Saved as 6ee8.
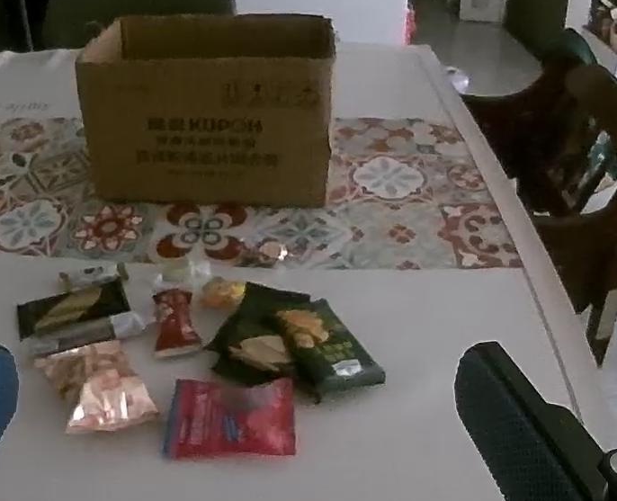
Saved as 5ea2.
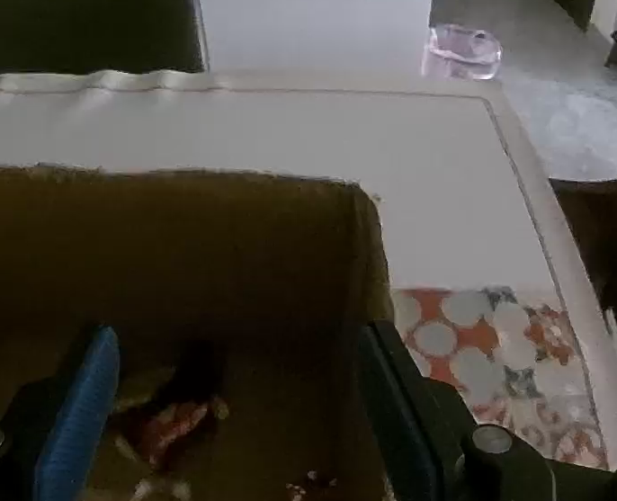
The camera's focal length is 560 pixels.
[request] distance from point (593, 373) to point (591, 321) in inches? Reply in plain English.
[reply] 1.7 inches or so.
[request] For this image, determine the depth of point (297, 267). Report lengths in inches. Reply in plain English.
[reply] About 10.7 inches from the camera.
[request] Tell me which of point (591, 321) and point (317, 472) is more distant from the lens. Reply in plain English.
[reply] That's point (591, 321).
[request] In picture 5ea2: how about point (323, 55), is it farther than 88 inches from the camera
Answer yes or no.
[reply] no
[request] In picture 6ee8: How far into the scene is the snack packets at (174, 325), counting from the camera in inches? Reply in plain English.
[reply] The depth is 15.4 inches.
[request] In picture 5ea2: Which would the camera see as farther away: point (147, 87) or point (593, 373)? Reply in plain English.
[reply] The farther one is point (147, 87).
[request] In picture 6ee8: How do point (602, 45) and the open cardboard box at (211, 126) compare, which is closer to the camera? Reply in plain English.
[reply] Going with the open cardboard box at (211, 126).
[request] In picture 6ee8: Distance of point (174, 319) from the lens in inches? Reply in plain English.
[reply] It's about 15.5 inches away.
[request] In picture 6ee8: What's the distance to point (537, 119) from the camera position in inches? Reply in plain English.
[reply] Point (537, 119) sits about 32.7 inches away.
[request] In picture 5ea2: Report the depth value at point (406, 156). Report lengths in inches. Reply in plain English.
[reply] The depth is 19.4 inches.
